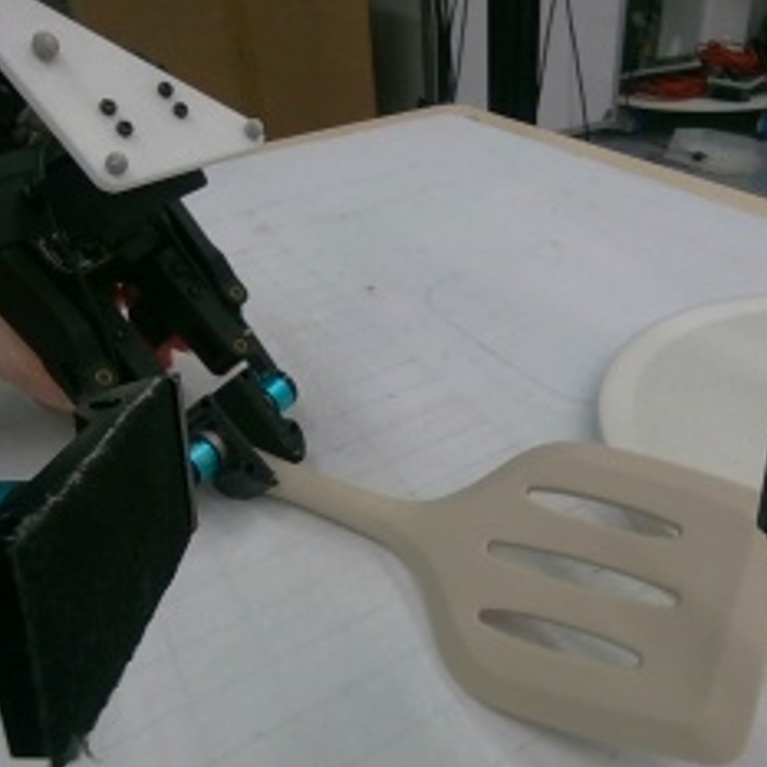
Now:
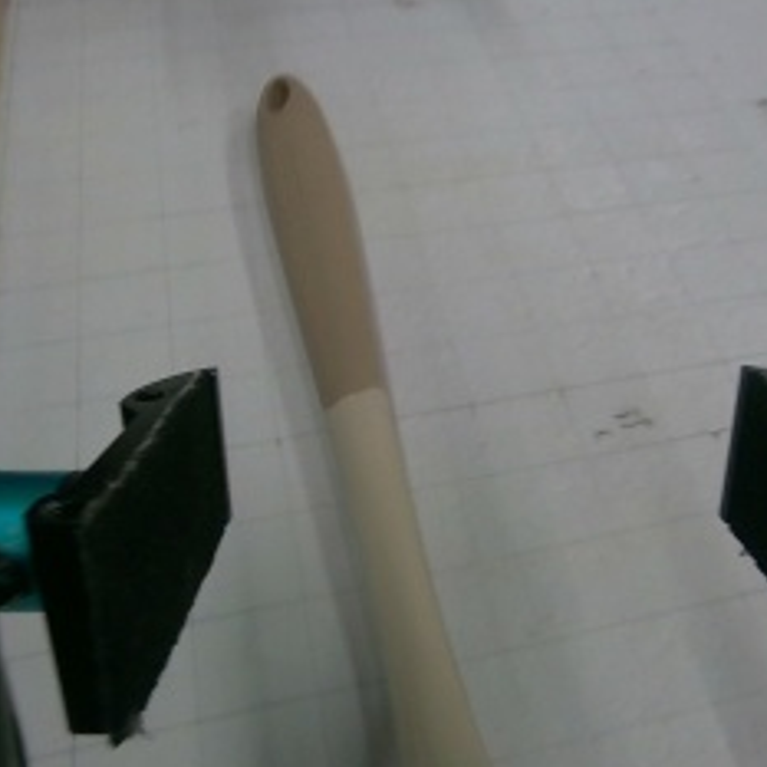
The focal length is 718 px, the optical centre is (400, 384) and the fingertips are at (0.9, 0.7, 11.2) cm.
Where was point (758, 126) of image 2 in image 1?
[366, 300]
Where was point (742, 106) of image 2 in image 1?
[357, 293]
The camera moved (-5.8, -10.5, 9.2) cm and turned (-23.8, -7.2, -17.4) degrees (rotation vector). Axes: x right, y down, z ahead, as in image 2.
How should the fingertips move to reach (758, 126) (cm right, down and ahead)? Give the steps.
Same point in image 1: (366, 300)
Lens distortion: small
With the camera's turn undone = (366, 300) rotated by (23.8, 7.2, 17.4) degrees = (540, -28)
Parallax in x = 540 - 758 = -218 px
Pixels from centre = 540 - 400 = 140 px
Depth = (focal length × move right - pixels from centre × move ahead) / parallax = (718 × (-5.8) - 140 × 9.2) / (-218) = (-4164.4 - 1288) / (-218) = -5452.4 / (-218) = 25.0 cm
Right of the camera = (x - centre x) × depth / focal length = (758 - 400) × 25.0 / 718 = 12.5 cm
Down from the camera = (y - centre y) × depth / focal length = (126 - 384) × 25.0 / 718 = -9.0 cm
Offset = (right, down, depth) - fingertips = (12.5, -9.0, 25.0) - (0.9, 0.7, 11.2) = (11.6, -9.7, 13.8) cm
Between the fingers? no
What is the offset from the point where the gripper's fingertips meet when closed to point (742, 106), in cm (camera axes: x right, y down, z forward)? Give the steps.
Same point in image 1: (357, 293)
Lens distortion: small
With the camera's turn undone = (357, 293) rotated by (23.8, 7.2, 17.4) degrees = (532, -40)
Parallax in x = 532 - 742 = -210 px
Pixels from centre = 532 - 400 = 132 px
Depth = (focal length × move right - pixels from centre × move ahead) / parallax = (718 × (-5.8) - 132 × 9.2) / (-210) = (-4164.4 - 1214.4) / (-210) = -5378.8 / (-210) = 25.6 cm
Right of the camera = (x - centre x) × depth / focal length = (742 - 400) × 25.6 / 718 = 12.2 cm
Down from the camera = (y - centre y) × depth / focal length = (106 - 384) × 25.6 / 718 = -9.9 cm
Offset = (right, down, depth) - fingertips = (12.2, -9.9, 25.6) - (0.9, 0.7, 11.2) = (11.3, -10.6, 14.4) cm
Between the fingers? no
